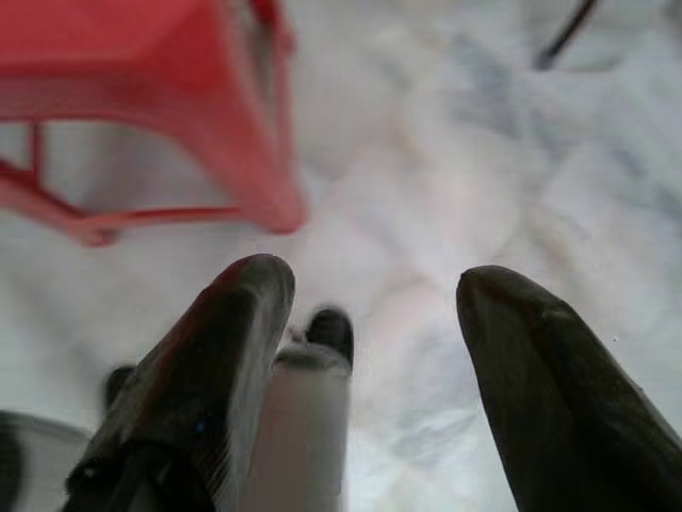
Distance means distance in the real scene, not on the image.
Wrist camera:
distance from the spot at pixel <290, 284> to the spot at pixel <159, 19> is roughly seven inches
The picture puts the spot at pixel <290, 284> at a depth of four inches.
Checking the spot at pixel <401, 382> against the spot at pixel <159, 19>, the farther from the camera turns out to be the spot at pixel <401, 382>.
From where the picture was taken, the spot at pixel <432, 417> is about twenty-four inches away.
